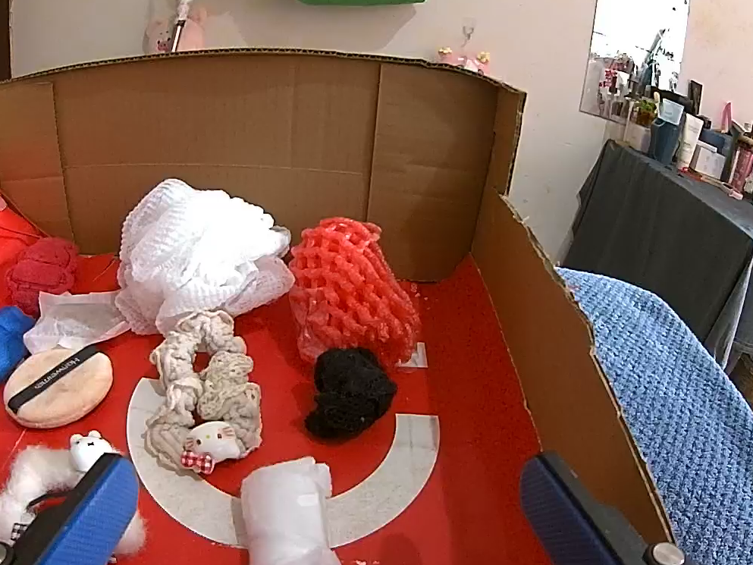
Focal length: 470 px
Fingers open to 6cm. Is the black scrunchie at x=349, y=393 narrow enough for them? Return JSON.
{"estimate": true}

Imagine someone sliding the blue towel at x=706, y=404 over to the black scrunchie at x=349, y=393. Right or left, in the image? Return JSON.
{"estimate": "left"}

In terms of distance from the camera, is the white fluffy clip at x=31, y=491 closer or farther than the cardboard box at x=251, y=131? Return JSON.
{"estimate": "closer"}

compared to the white fluffy clip at x=31, y=491, is the blue towel at x=706, y=404 farther from or closer to the camera? Return JSON.
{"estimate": "farther"}

Up or down in the image: which way must the folded white cloth at x=293, y=537 move to reach the beige scrunchie at x=209, y=385? Return JSON.
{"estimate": "up"}

